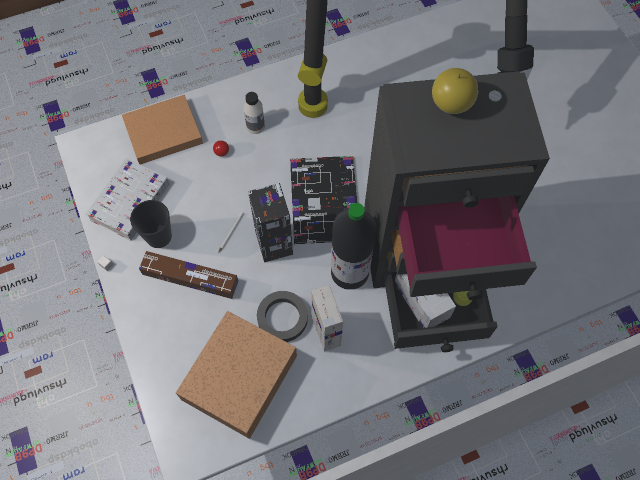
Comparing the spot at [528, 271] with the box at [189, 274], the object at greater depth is the box at [189, 274].
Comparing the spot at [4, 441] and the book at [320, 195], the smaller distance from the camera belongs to the book at [320, 195].
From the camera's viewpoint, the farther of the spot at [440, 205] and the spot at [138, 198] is the spot at [138, 198].
